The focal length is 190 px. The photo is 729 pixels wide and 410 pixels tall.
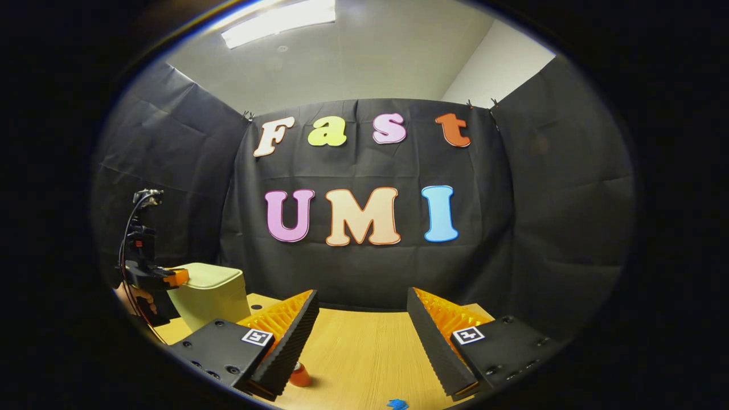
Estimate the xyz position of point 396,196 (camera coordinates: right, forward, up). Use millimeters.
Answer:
(178, 877, 144)

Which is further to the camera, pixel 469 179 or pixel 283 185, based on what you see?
pixel 283 185

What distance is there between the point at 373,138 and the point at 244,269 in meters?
1.145

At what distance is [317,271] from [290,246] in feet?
0.665

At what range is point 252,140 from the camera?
1.085 meters

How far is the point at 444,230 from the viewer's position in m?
0.818

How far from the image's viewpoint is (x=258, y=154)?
1047mm

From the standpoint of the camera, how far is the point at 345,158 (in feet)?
3.146

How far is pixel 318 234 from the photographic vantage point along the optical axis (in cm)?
89.6

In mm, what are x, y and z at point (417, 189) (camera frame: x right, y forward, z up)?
(280, 869, 188)

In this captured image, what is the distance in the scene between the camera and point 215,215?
91.5cm

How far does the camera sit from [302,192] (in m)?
0.947

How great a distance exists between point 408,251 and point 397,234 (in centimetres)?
10.3

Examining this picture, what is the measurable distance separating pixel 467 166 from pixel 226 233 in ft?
4.855

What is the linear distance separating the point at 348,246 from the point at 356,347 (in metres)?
0.518

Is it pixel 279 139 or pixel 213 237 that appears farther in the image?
pixel 279 139

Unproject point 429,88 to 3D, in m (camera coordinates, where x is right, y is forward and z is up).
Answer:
(0.933, 1.745, 2.034)

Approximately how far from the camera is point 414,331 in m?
0.559

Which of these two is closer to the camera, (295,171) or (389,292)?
(389,292)

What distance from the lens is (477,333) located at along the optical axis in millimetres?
65

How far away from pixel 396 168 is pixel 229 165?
111.3 cm
